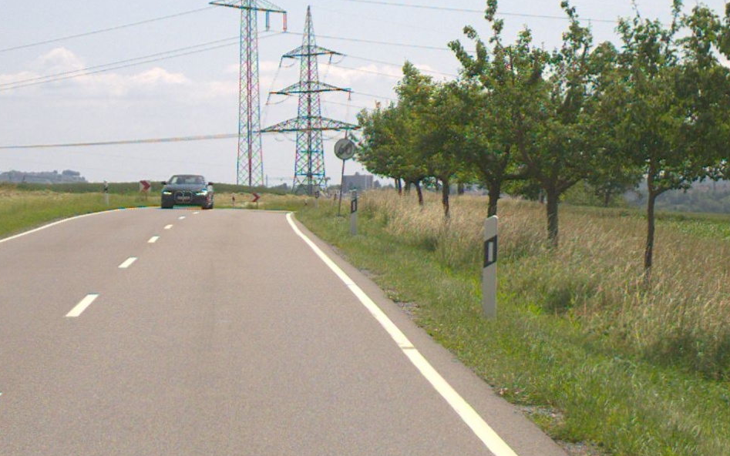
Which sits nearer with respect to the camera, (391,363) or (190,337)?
(391,363)

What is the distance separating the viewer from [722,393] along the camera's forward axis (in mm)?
18753

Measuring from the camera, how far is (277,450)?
14174mm

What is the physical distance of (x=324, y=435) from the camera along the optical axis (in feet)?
49.3

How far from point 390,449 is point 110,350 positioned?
23.1ft

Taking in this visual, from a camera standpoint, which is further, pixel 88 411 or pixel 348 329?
pixel 348 329

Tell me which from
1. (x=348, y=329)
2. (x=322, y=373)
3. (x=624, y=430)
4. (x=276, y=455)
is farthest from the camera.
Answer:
(x=348, y=329)

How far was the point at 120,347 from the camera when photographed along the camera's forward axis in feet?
70.0

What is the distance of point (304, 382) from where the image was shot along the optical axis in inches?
722

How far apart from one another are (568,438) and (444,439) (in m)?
0.87

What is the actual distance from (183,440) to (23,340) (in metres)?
7.74

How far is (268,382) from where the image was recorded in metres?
18.3

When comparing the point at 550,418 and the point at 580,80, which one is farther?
the point at 580,80

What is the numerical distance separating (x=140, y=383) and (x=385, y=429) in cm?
310

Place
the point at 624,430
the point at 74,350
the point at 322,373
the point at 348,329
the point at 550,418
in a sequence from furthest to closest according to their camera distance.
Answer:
the point at 348,329 > the point at 74,350 > the point at 322,373 > the point at 550,418 > the point at 624,430

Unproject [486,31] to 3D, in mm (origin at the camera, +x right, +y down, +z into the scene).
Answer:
(2072, -3336, 45080)

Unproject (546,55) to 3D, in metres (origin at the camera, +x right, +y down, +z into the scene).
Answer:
(3.09, -2.93, 45.18)

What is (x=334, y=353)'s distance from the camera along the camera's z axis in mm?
20925

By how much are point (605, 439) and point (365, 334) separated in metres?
8.62

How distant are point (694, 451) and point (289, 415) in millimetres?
3023

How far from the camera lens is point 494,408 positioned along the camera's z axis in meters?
16.9

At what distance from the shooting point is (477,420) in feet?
52.6

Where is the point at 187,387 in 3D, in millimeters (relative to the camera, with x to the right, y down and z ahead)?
(-1202, 1076, 17905)
